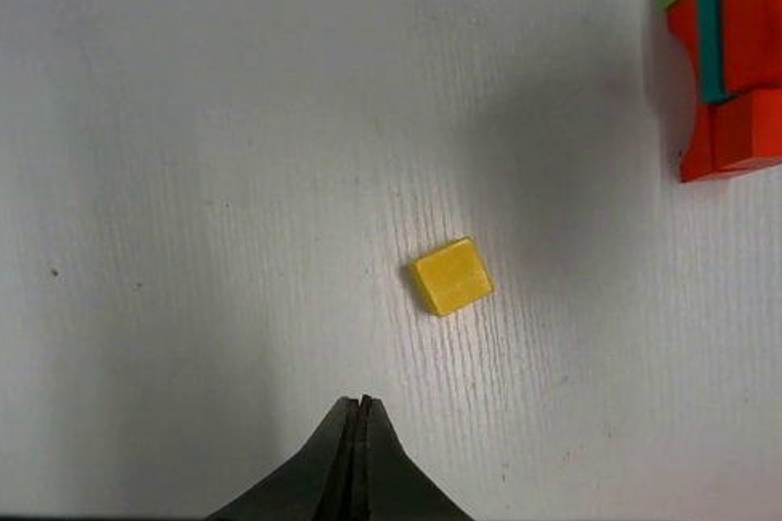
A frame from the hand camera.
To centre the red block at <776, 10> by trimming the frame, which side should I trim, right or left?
left
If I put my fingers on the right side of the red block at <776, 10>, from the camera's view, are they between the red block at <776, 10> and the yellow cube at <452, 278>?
no
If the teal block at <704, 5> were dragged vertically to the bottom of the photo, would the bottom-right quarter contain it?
yes
